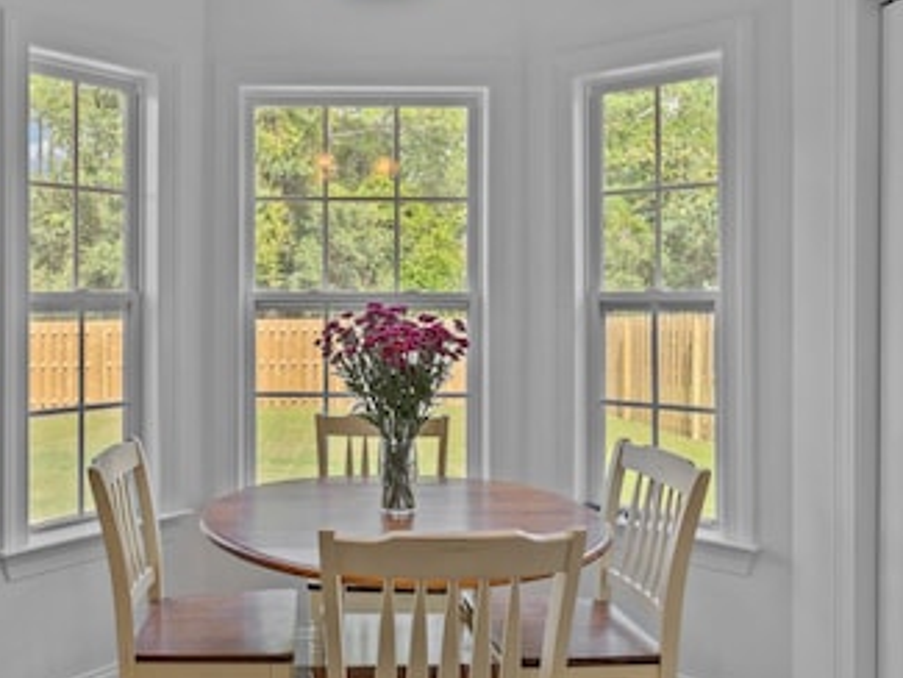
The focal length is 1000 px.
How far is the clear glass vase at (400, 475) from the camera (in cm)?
260.0
